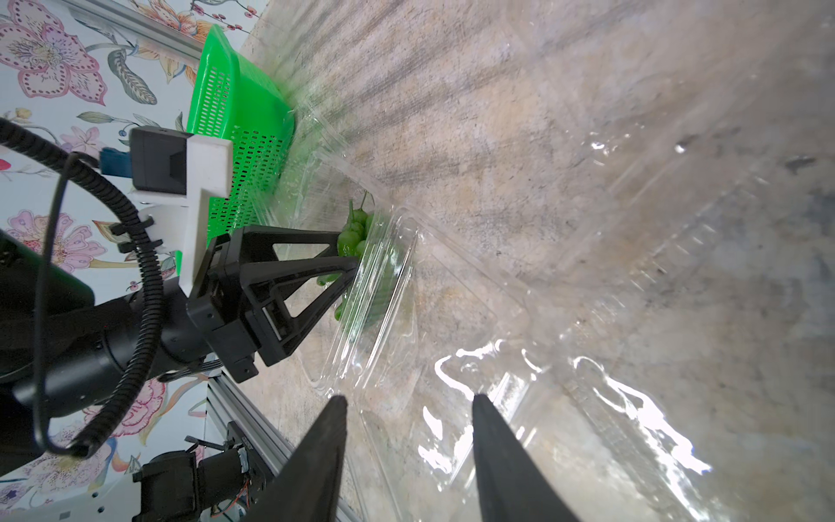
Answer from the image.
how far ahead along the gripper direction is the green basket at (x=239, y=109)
approximately 34.0 centimeters
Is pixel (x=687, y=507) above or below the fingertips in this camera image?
below
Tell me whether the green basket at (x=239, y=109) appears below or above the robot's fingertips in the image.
above
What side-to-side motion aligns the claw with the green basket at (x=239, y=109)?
21.6 centimeters left
